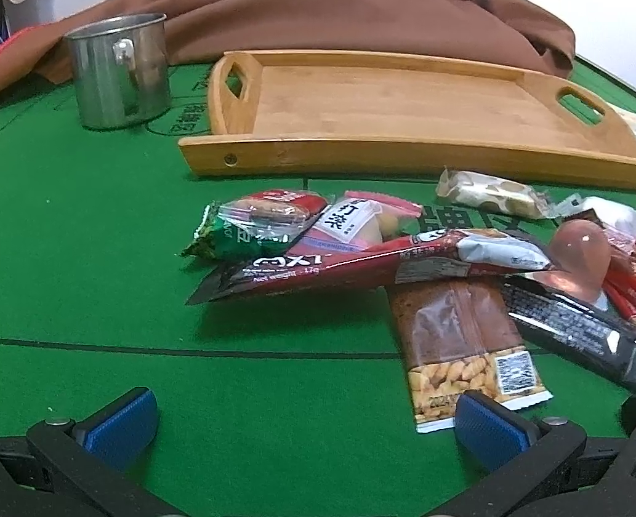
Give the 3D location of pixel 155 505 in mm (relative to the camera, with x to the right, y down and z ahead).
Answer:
(-26, 39, 62)

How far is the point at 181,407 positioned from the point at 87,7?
1169mm

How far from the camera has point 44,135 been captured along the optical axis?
35.9 centimetres

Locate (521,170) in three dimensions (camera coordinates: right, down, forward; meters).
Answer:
(0.141, -0.062, 0.292)

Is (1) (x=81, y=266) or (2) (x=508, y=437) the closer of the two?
(2) (x=508, y=437)

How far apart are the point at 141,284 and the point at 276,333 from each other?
0.072 metres

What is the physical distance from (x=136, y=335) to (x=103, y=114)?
0.251 metres

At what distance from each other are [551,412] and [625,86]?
74.8cm

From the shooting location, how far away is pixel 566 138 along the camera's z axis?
35.7 centimetres

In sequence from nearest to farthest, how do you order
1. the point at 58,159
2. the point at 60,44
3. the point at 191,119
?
the point at 58,159 < the point at 191,119 < the point at 60,44

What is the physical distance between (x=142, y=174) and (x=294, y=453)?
0.223 meters

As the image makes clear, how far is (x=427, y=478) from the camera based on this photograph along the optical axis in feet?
0.441

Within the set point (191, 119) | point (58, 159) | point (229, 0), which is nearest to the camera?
point (58, 159)

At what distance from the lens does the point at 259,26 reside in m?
0.527

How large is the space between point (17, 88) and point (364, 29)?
47.0 centimetres

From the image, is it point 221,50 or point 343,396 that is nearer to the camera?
point 343,396

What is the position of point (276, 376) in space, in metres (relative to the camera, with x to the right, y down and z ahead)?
(-0.015, 0.044, 0.167)

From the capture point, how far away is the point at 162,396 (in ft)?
0.513

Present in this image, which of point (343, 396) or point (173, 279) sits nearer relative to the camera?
point (343, 396)

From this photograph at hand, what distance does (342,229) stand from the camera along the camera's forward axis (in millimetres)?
203

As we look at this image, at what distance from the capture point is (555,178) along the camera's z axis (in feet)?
0.976

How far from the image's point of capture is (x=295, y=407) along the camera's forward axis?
0.511 feet

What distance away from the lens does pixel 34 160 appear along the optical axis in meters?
0.318
